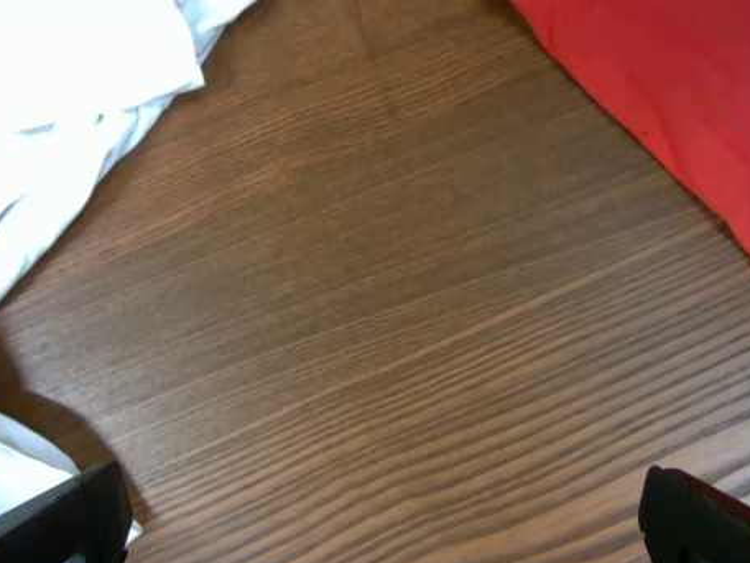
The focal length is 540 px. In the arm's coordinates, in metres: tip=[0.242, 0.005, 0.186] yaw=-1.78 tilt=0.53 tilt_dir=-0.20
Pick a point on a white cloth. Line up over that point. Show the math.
White cloth: pixel (37, 125)
Spot straight below the gripper: (401, 397)
Offset right in the image ≈ -0.215 m
Offset up in the image ≈ 0.157 m
Image right, in the arm's axes = (cos(yaw), sin(yaw)) = (cos(-1.78), sin(-1.78)) = (-0.208, -0.978)
Image up, in the arm's axes = (-sin(yaw), cos(yaw)) = (0.978, -0.208)
Move = offset right · image right + offset up · image up = -0.215 · (-0.208, -0.978) + 0.157 · (0.978, -0.208) = (0.198, 0.178) m
Goal = tip + move = (0.242, 0.005) + (0.198, 0.178) = (0.440, 0.183) m
Length of the move = √(0.198² + 0.178²) = 0.266 m
Lined up already (within 0.02 m)? 0.266 ≥ 0.02, so no
